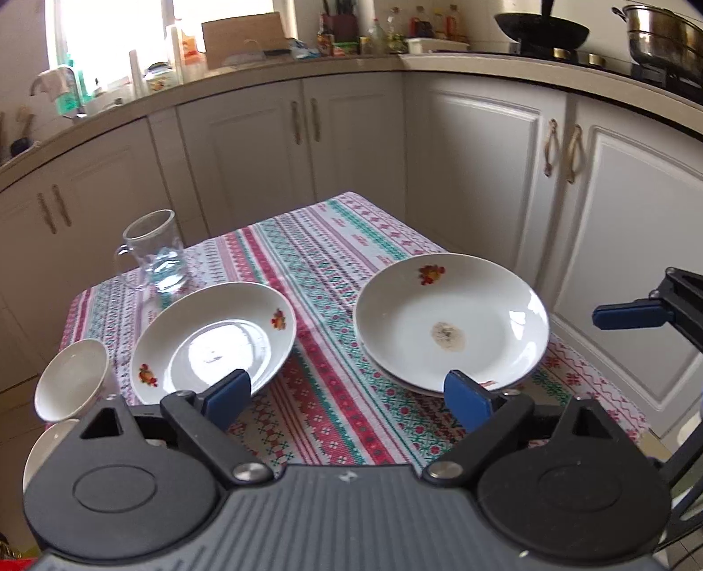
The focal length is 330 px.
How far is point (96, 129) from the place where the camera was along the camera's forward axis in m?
0.618

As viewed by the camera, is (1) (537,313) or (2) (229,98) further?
(2) (229,98)

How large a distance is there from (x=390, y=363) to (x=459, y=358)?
0.065m

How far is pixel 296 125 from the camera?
945 mm

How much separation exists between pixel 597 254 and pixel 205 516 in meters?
0.853

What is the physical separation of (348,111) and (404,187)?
39.3 cm

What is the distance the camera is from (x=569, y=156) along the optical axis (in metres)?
0.597

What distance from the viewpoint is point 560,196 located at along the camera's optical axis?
26.58 inches

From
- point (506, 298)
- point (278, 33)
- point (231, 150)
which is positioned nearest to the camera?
point (506, 298)

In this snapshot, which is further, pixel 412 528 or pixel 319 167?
pixel 319 167

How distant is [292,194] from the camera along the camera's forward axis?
106.8cm

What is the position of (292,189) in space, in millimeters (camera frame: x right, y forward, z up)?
(-193, 1056, 319)

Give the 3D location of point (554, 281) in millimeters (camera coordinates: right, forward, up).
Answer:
(552, 784, 14)

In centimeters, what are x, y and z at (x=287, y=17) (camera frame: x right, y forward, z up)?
(-28.4, 111.5, 121.3)

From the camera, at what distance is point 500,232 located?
0.900 metres

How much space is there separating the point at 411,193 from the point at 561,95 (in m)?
0.753

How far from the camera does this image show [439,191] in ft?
3.586

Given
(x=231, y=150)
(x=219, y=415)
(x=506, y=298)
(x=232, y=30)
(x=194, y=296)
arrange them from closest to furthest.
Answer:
1. (x=219, y=415)
2. (x=506, y=298)
3. (x=194, y=296)
4. (x=231, y=150)
5. (x=232, y=30)

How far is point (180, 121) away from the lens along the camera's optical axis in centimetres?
76.4

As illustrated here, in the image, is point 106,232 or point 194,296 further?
point 106,232

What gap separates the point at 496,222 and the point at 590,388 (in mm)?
744

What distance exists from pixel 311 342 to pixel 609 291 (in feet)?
2.387

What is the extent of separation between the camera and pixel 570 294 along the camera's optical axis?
0.744 m
